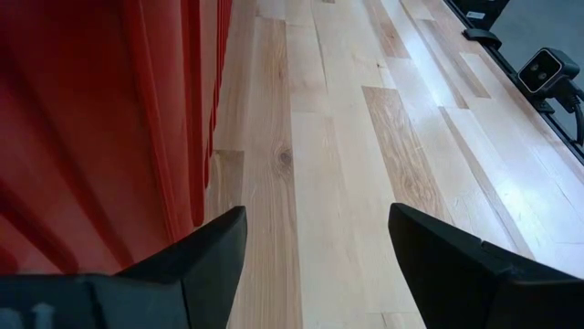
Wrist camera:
(1) Guess how far point column 436, row 52 is from the lens.
Solution: 43.5 cm
(2) Find the depth of point column 293, row 207.
Solution: 23.5 cm
(3) Need the closer of point column 213, row 271 and point column 320, row 193 to the camera.
Solution: point column 213, row 271
(4) Depth to point column 98, row 270, please.
Solution: 12.8 cm
(5) Estimate the camera's range to point column 414, row 34.
Solution: 46.3 cm
(6) Point column 38, row 163 — depth?
Solution: 8.2 cm
